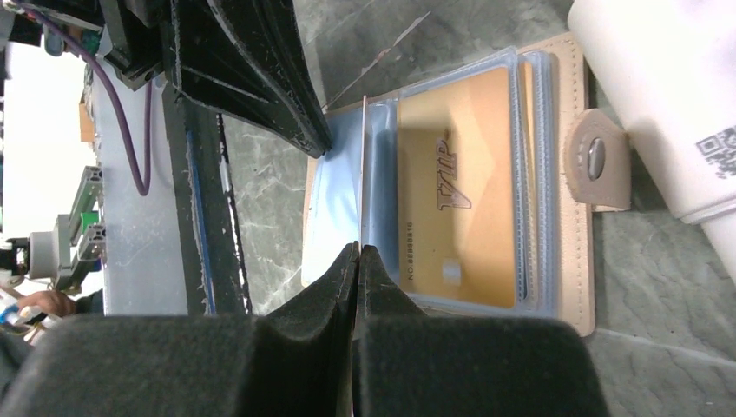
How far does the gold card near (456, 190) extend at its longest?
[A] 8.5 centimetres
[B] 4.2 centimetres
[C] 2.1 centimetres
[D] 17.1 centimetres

A

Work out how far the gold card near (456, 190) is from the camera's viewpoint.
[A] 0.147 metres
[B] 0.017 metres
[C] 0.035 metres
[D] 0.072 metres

A

